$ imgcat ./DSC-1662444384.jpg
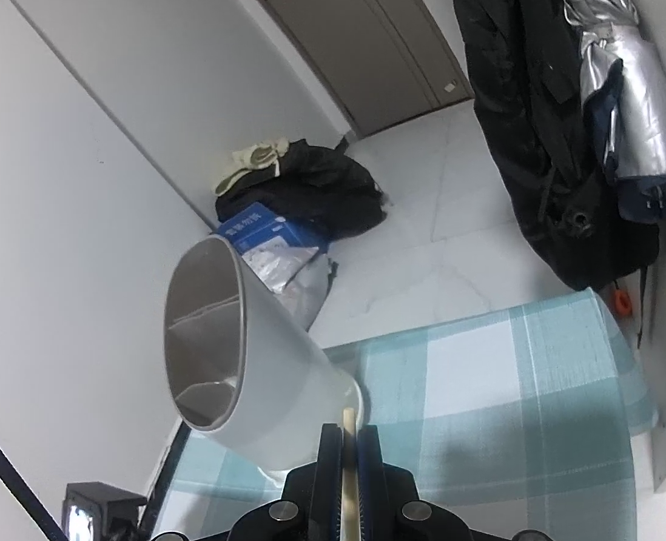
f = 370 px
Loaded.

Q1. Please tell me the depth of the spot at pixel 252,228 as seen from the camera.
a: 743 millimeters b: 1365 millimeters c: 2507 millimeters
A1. b: 1365 millimeters

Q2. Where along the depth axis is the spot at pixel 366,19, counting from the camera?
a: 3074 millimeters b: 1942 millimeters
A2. b: 1942 millimeters

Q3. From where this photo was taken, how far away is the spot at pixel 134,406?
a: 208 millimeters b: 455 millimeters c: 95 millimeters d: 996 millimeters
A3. d: 996 millimeters

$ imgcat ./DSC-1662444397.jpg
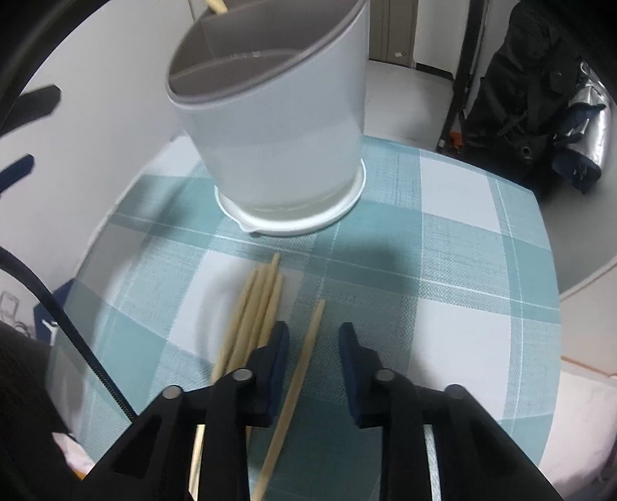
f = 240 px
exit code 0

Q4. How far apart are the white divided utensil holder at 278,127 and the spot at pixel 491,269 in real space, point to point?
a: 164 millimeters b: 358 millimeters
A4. a: 164 millimeters

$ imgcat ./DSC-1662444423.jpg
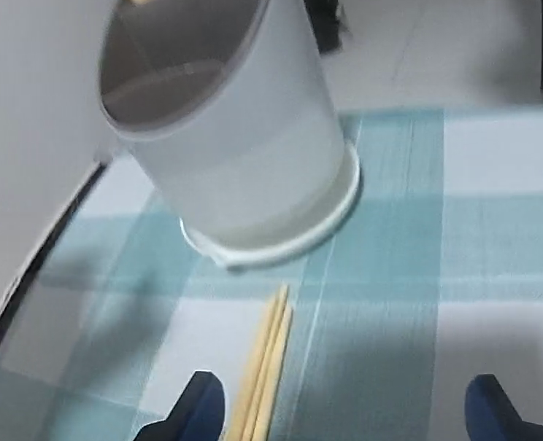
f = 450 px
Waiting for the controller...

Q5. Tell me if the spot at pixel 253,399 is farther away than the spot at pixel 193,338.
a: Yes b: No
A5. b: No

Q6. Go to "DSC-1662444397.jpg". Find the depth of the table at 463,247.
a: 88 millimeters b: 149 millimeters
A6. b: 149 millimeters

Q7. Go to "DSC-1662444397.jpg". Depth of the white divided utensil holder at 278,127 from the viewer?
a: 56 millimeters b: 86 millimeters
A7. b: 86 millimeters

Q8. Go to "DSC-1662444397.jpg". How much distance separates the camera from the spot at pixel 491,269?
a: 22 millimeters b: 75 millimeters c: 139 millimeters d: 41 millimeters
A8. c: 139 millimeters

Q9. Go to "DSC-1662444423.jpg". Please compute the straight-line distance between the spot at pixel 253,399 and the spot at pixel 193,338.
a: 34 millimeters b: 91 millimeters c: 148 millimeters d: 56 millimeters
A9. d: 56 millimeters

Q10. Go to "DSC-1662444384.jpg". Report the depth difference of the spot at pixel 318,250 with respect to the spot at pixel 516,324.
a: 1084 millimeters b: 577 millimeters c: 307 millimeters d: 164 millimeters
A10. a: 1084 millimeters

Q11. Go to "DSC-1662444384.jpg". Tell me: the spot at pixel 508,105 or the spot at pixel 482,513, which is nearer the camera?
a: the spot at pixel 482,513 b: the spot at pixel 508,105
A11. a: the spot at pixel 482,513

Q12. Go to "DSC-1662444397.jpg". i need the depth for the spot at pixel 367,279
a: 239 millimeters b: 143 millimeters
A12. b: 143 millimeters

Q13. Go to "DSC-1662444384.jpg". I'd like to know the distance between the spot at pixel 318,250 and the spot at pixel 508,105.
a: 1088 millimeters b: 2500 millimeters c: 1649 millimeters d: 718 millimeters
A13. a: 1088 millimeters

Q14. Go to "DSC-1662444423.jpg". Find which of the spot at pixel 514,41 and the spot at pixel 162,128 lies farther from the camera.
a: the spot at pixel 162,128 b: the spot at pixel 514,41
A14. b: the spot at pixel 514,41

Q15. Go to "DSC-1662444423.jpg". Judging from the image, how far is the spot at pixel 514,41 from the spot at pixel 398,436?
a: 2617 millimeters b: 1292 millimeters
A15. b: 1292 millimeters

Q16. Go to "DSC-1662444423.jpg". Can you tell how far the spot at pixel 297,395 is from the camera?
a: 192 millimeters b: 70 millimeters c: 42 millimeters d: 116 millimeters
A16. a: 192 millimeters

